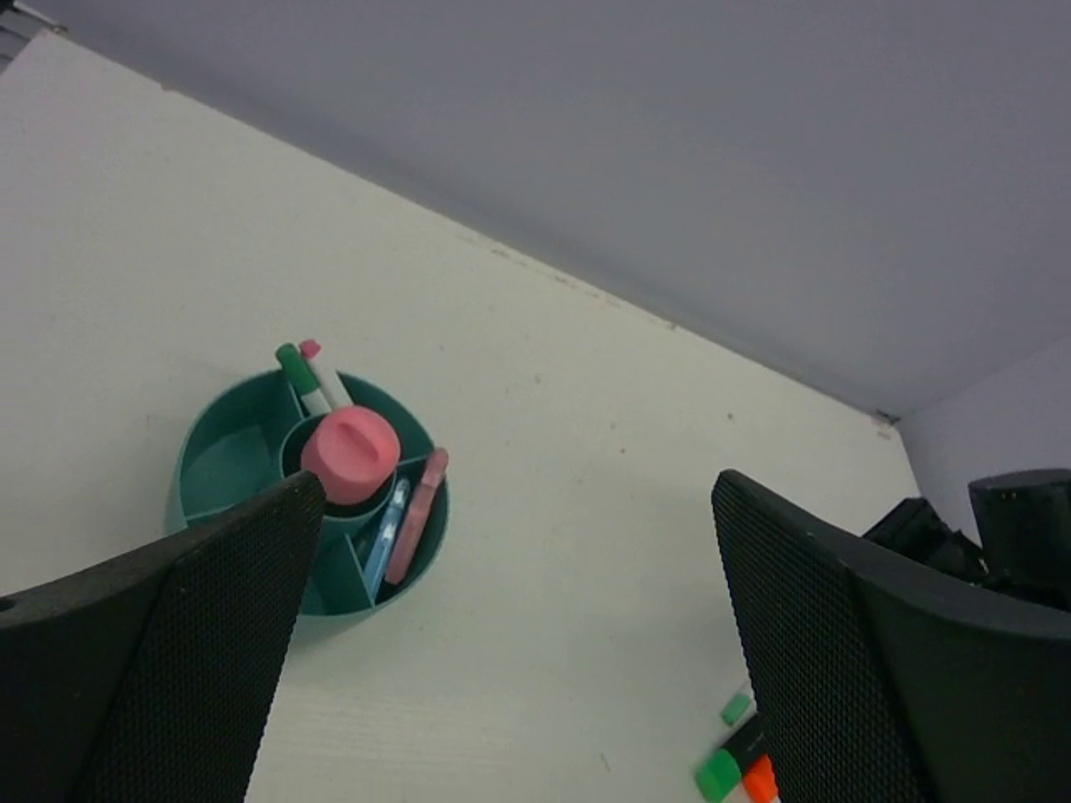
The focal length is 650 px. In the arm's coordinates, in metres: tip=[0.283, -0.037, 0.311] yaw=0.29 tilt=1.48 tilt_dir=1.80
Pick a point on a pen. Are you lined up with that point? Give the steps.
Pen: pixel (295, 372)
Going straight down, the gripper lands at: (250, 725)
Offset right in the picture ≈ -0.034 m (as if seen from straight overhead; perspective puts the point's pixel right of the landing spot)
Offset up in the picture ≈ 0.165 m
Picture right, in the arm's axes = (cos(yaw), sin(yaw)) = (cos(0.29), sin(0.29)) = (0.958, 0.286)
Picture up, in the arm's axes = (-sin(yaw), cos(yaw)) = (-0.286, 0.958)
Move = offset right × picture right + offset up × picture up = -0.034 × (0.958, 0.286) + 0.165 × (-0.286, 0.958) = (-0.080, 0.148) m
Target = tip + move = (0.283, -0.037) + (-0.080, 0.148) = (0.203, 0.111) m
Length of the move = √((-0.080)² + 0.148²) = 0.168 m
Lined up (within 0.02 m)? 0.168 ≥ 0.02, so no
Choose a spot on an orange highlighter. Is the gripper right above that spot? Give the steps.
Orange highlighter: pixel (419, 511)
Going straight down, the gripper lands at: (250, 725)
Offset right in the picture ≈ 0.054 m
Offset up in the picture ≈ 0.107 m
Picture right, in the arm's axes = (cos(yaw), sin(yaw)) = (cos(0.29), sin(0.29)) = (0.958, 0.286)
Picture up, in the arm's axes = (-sin(yaw), cos(yaw)) = (-0.286, 0.958)
Move = offset right × picture right + offset up × picture up = 0.054 × (0.958, 0.286) + 0.107 × (-0.286, 0.958) = (0.021, 0.118) m
Target = tip + move = (0.283, -0.037) + (0.021, 0.118) = (0.304, 0.081) m
Length of the move = √(0.021² + 0.118²) = 0.120 m
Lined up (within 0.02 m)? 0.120 ≥ 0.02, so no
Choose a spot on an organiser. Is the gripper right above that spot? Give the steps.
Organiser: pixel (243, 444)
Going straight down, the gripper lands at: (250, 725)
Offset right in the picture ≈ -0.046 m
Offset up in the picture ≈ 0.156 m
Picture right, in the arm's axes = (cos(yaw), sin(yaw)) = (cos(0.29), sin(0.29)) = (0.958, 0.286)
Picture up, in the arm's axes = (-sin(yaw), cos(yaw)) = (-0.286, 0.958)
Move = offset right × picture right + offset up × picture up = -0.046 × (0.958, 0.286) + 0.156 × (-0.286, 0.958) = (-0.089, 0.136) m
Target = tip + move = (0.283, -0.037) + (-0.089, 0.136) = (0.194, 0.099) m
Length of the move = √((-0.089)² + 0.136²) = 0.163 m
Lined up (within 0.02 m)? 0.163 ≥ 0.02, so no
